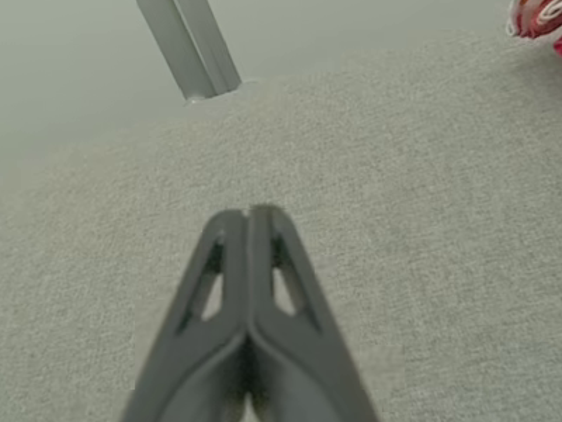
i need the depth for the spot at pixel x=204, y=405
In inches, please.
Approx. 2.9 in

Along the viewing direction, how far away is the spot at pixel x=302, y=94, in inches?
Approx. 17.5 in

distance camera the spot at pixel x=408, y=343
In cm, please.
Approx. 25.6 cm

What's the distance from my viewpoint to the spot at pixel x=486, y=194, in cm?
Approx. 30.1 cm

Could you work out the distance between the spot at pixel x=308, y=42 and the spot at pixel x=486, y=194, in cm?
Approx. 51.0 cm

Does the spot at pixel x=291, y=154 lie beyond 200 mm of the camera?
Yes

